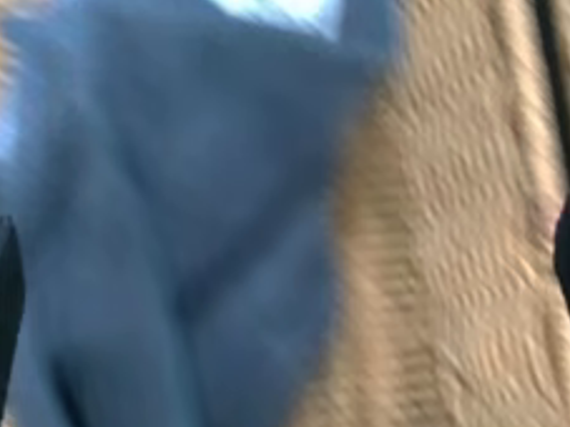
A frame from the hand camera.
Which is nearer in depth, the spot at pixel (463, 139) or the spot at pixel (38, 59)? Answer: The spot at pixel (38, 59) is nearer.
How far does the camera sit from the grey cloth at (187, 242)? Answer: Looks like 17.9 centimeters.
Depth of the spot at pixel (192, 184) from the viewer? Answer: It's 17.7 centimeters away.
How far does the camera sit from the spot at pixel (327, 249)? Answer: It's 21.2 centimeters away.
